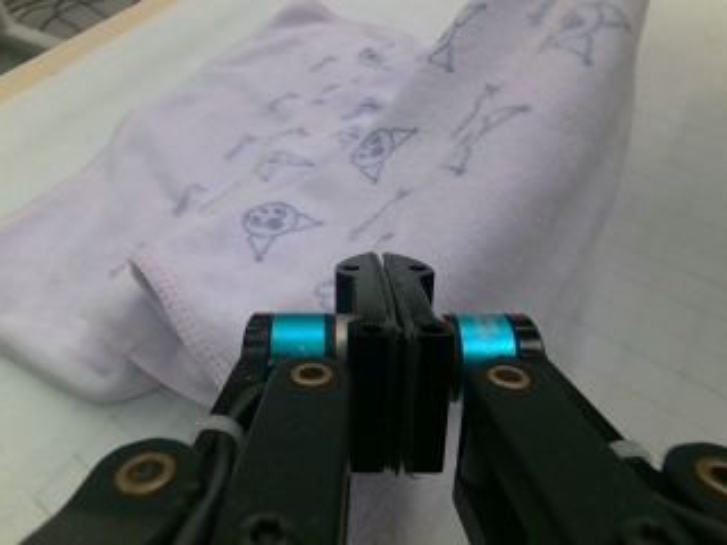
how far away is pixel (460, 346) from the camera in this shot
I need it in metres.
Roughly 0.086 m from the viewpoint.
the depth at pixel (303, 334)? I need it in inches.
It's about 3.4 in away.
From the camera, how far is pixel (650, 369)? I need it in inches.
Depth: 8.7 in.
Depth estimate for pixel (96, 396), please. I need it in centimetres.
Around 20.6 cm.
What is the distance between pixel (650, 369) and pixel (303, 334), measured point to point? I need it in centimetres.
Around 19.1 cm, point to point.
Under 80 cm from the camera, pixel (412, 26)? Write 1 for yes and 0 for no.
1
